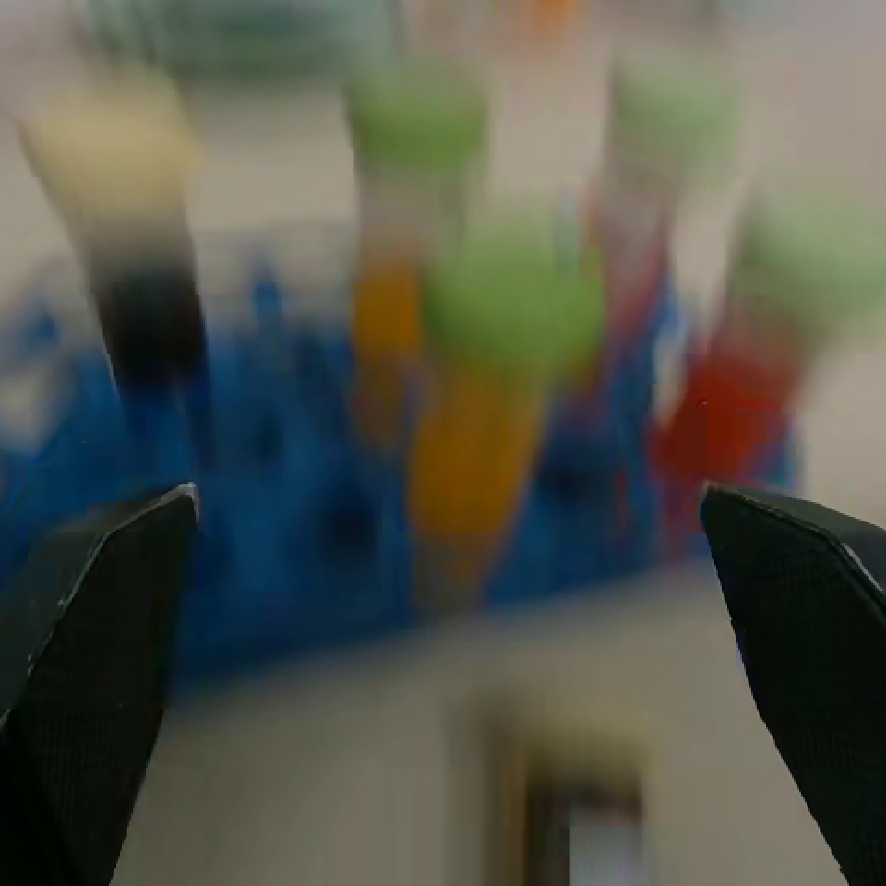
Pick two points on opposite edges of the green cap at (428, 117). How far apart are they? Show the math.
Actual size ~ 3.2 cm
Edge pixels: (349, 117), (488, 117)
Size in the image = 488 - 349 = 139 px
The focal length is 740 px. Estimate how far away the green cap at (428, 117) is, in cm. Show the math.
Depth = focal length * actual size / size in the image = 740 * 3.2 / 139 = 17.0 cm
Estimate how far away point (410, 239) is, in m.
0.188
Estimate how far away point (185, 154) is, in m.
0.158
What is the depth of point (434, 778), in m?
0.178
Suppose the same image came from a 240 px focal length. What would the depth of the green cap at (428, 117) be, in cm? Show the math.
Depth = focal length * actual size / size in the image = 240 * 3.2 / 139 = 5.5 cm
